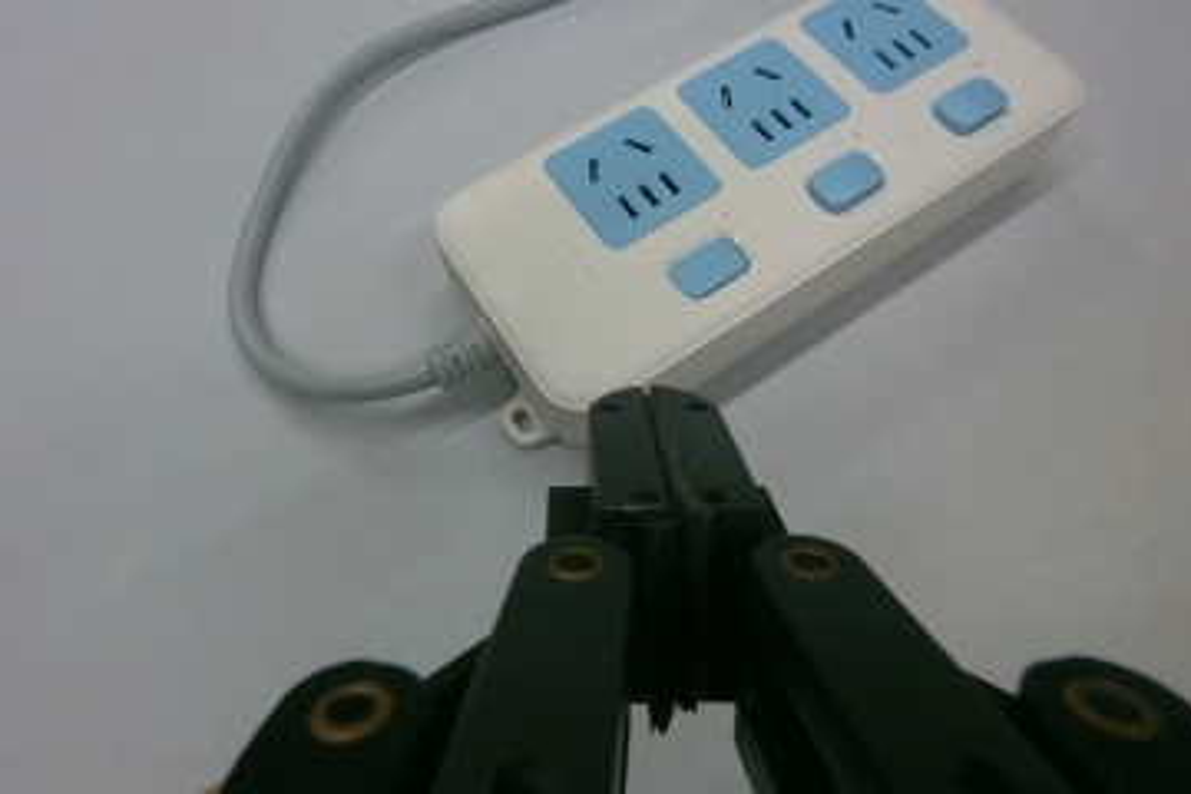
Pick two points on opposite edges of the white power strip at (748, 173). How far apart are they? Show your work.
Physical span ≈ 7.5 cm
Edge pixels: (690, 66), (820, 304)
Span in the image = √((820 - 690)² + (304 - 66)²) = 271 px
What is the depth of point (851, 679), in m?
0.057
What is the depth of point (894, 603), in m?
0.066
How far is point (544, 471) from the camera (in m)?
0.184
